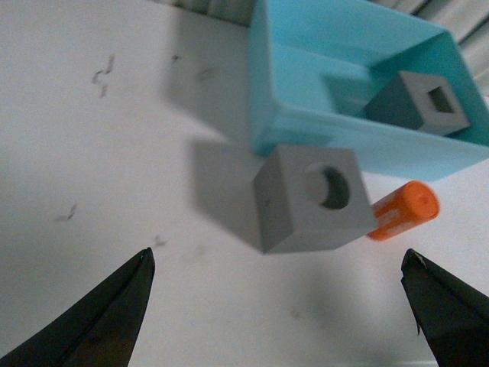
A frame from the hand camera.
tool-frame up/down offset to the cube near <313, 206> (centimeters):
down: 8.2
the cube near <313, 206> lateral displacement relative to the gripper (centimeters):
right: 5.4
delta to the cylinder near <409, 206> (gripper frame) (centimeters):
right: 16.0, down: 10.2, forward: 18.1
